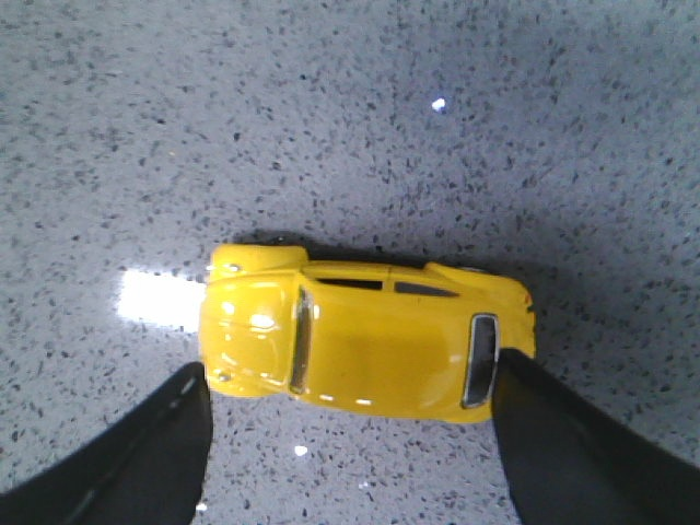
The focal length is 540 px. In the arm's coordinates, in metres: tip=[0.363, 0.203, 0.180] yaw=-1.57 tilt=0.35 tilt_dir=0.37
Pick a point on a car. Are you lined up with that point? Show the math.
Car: at (365, 338)
Going straight down, the gripper lands at: (373, 363)
Error right in the image ~ -0.002 m
Error up in the image ~ 0.007 m
Image right, in the arm's axes = (cos(yaw), sin(yaw)) = (cos(-1.57), sin(-1.57)) = (0.001, -1.000)
Image up, in the arm's axes = (-sin(yaw), cos(yaw)) = (1.000, 0.001)
Move = error right * image right + error up * image up = -0.002 * (0.001, -1.000) + 0.007 * (1.000, 0.001) = (0.007, 0.002) m
New position = tip + move = (0.363, 0.203) + (0.007, 0.002) = (0.370, 0.205) m
Distance to move = sqrt(0.007**2 + 0.002**2) = 0.007 m
Lined up (within 0.02 m)? 0.007 < 0.02, so yes
